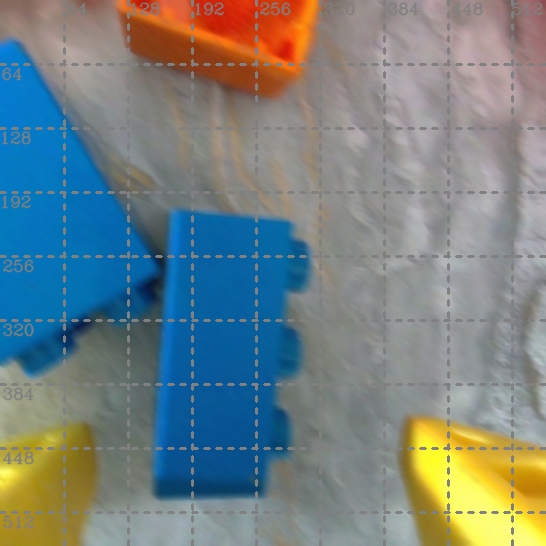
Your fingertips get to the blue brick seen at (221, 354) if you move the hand 0.5 centimeters to the left, 3.0 centimeters up and 1.0 centimeters back.
